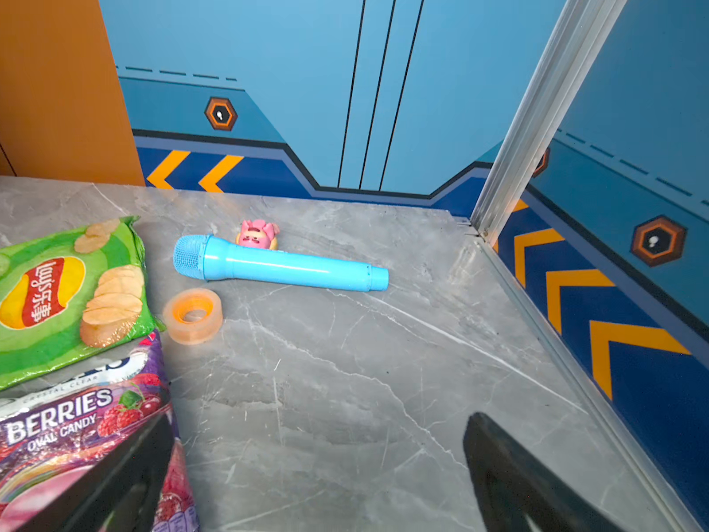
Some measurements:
Question: Camera distance of the surface at column 660, row 456, in inches? A rough figure will do.
Answer: 13 inches.

Question: distance the surface at column 660, row 456 and the surface at column 303, row 23
Answer in inches. A rough figure will do.
Answer: 23 inches.

Question: camera to the surface at column 109, row 240 distance pls
Answer in inches. A rough figure will do.
Answer: 12 inches.

